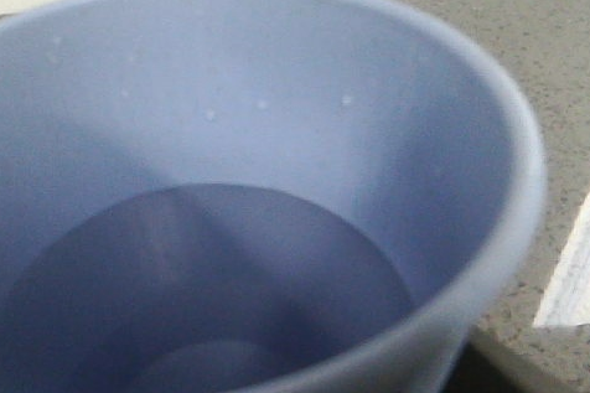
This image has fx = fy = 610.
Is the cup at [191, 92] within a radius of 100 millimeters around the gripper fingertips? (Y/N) Y
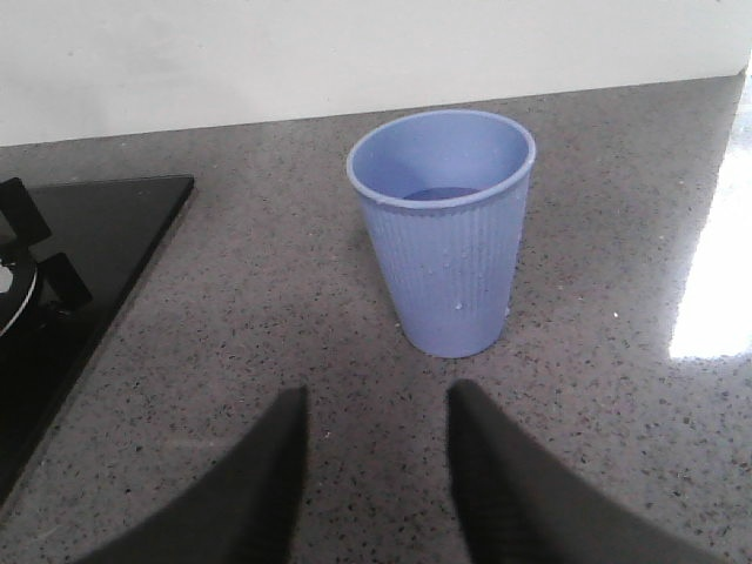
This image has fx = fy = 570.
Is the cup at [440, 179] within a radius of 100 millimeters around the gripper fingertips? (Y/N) N
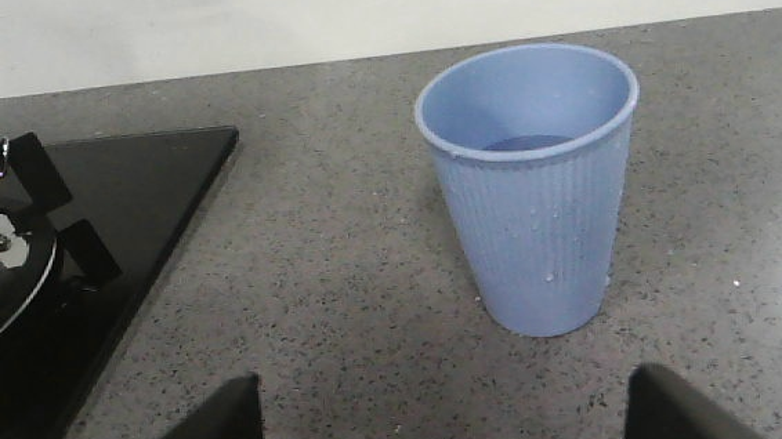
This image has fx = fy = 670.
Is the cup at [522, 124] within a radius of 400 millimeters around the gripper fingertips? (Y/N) Y
